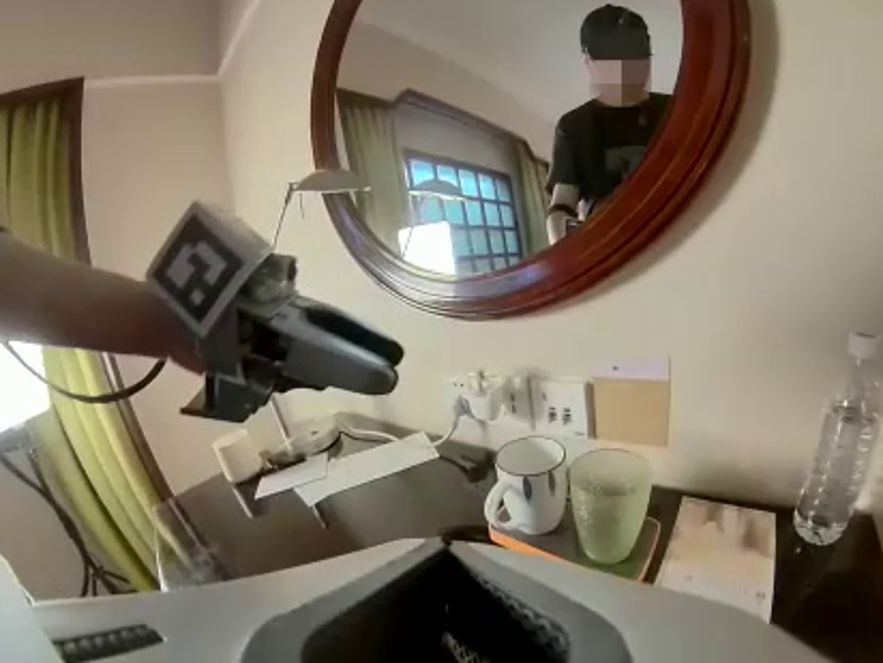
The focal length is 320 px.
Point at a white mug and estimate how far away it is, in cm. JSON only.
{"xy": [524, 498], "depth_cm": 31.9}
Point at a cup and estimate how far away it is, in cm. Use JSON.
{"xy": [609, 483], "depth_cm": 30.4}
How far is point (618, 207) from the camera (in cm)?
30.7
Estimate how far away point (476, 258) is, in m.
0.472
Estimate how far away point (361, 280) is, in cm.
70.3
